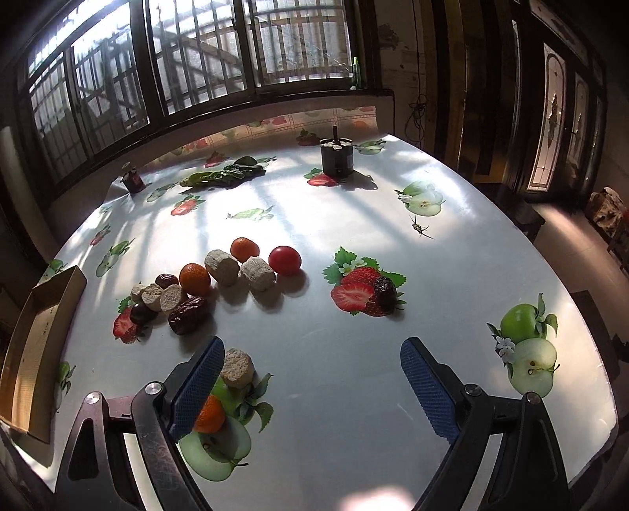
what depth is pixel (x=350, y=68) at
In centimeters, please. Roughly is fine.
Approx. 102 centimeters

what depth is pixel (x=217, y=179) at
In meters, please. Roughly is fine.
Approx. 0.45 meters

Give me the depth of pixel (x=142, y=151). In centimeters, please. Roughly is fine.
Approx. 105 centimeters

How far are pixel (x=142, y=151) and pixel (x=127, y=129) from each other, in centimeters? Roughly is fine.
Approx. 32 centimeters

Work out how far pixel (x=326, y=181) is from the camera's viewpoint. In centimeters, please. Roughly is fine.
Approx. 40 centimeters

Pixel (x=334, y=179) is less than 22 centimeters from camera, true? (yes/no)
No

